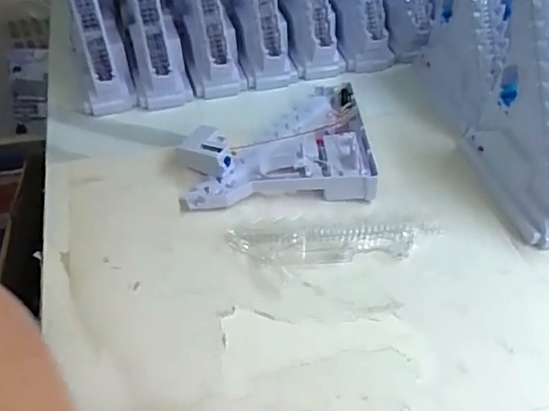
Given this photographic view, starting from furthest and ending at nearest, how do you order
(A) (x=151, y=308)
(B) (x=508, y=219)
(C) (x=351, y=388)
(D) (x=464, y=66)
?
(D) (x=464, y=66), (B) (x=508, y=219), (A) (x=151, y=308), (C) (x=351, y=388)

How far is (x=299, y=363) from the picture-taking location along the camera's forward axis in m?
0.364

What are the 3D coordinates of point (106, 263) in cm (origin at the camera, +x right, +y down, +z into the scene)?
(-12.8, 4.4, 42.0)

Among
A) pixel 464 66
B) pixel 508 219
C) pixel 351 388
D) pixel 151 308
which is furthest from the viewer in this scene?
pixel 464 66

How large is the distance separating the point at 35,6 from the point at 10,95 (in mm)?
215

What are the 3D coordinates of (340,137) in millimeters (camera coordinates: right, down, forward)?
(57, -59, 489)

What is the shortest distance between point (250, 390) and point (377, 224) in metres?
0.166

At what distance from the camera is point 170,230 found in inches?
17.48

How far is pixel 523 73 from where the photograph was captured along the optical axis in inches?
17.00

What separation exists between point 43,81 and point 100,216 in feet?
3.183

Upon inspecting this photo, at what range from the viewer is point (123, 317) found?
0.389 m

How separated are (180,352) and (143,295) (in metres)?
0.057

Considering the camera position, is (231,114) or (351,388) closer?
(351,388)

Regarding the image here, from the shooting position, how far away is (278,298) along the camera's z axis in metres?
0.395

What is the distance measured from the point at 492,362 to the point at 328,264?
133 millimetres

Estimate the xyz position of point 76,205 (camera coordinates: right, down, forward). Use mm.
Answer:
(-166, 0, 465)

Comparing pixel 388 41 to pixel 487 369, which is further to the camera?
pixel 388 41

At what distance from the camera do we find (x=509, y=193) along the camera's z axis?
1.468ft

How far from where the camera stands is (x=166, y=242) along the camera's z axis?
43.6 cm

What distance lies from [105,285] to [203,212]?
9.8 centimetres

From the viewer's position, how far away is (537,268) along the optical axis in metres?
0.424

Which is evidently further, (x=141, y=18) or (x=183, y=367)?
(x=141, y=18)

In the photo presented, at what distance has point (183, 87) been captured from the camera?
539 millimetres
